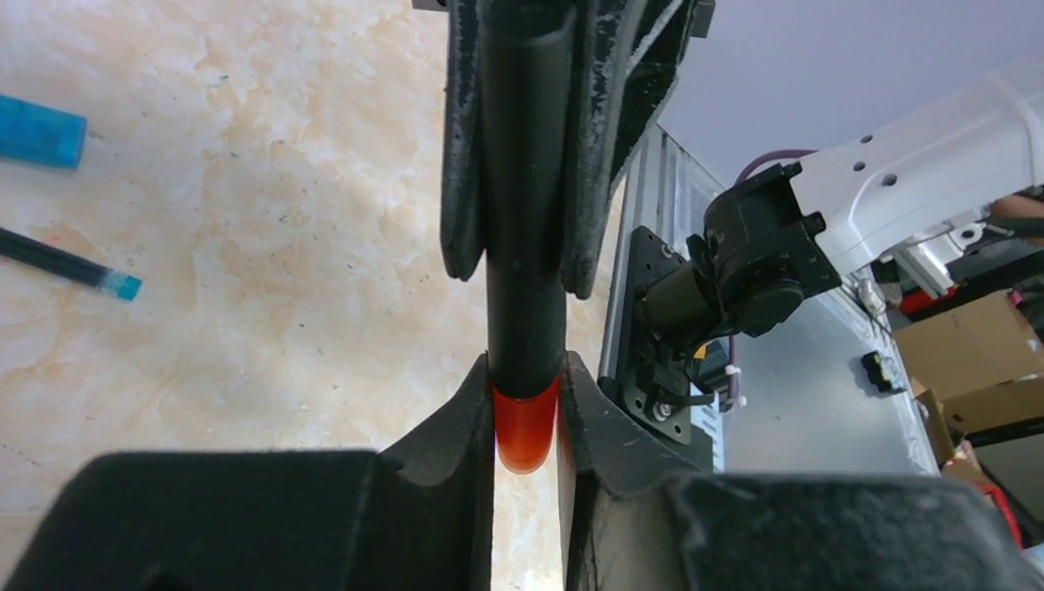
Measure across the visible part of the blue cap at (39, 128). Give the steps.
True size ~ 2.3 cm
Edge pixels: (33, 161), (44, 107)
Apparent size = sqrt((44 - 33)**2 + (161 - 107)**2) = 55 px
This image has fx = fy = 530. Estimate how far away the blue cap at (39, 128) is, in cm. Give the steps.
Depth = focal length * true size / apparent size = 530 * 2.3 / 55 = 22.2 cm
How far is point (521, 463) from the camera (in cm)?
13.1
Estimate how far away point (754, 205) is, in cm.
34.3
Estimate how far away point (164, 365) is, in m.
0.212
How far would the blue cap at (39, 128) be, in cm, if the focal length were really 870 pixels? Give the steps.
Depth = focal length * true size / apparent size = 870 * 2.3 / 55 = 36.4 cm
